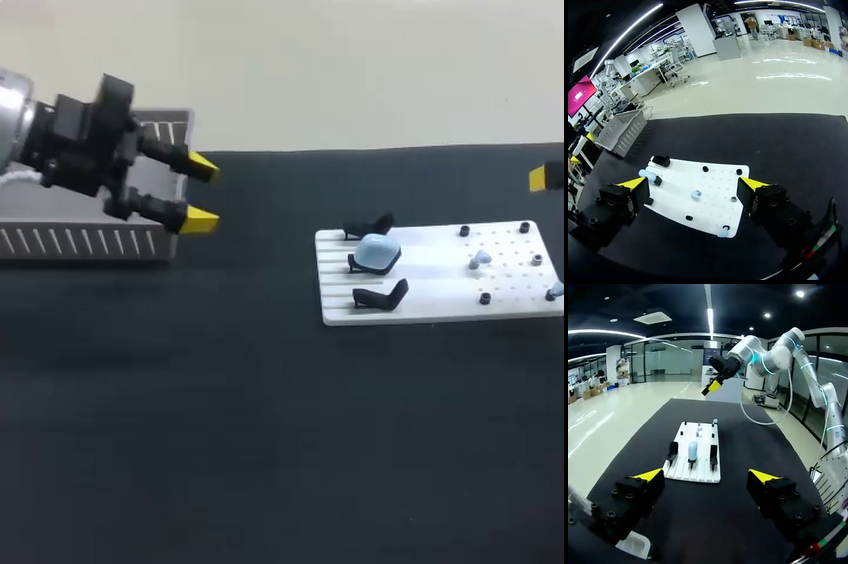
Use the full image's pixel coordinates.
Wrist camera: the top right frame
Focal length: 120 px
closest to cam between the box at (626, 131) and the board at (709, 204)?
The board is nearer.
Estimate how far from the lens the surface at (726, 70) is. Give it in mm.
Approximately 2561 millimeters.
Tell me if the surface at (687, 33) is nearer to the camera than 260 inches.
Yes
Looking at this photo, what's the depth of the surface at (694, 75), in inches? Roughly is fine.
I'd estimate 118 inches.
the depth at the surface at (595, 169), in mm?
About 464 millimeters from the camera.
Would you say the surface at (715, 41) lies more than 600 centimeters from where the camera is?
No
